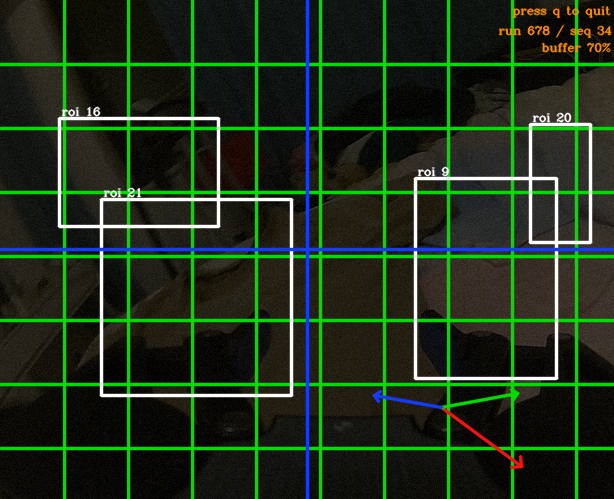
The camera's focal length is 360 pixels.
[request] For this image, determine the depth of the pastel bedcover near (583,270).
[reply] 245 mm
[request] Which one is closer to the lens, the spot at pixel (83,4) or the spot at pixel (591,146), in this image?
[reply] the spot at pixel (591,146)
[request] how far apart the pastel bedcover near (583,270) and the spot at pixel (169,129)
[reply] 1151 mm
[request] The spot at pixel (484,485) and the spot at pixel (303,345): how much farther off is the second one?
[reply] 320 mm
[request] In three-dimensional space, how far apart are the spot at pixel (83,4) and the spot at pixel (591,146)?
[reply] 2407 mm
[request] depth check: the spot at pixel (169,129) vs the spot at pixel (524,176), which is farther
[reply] the spot at pixel (169,129)
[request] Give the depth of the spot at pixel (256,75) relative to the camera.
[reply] 1482 mm
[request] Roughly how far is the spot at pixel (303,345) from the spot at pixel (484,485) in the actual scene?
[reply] 327 mm
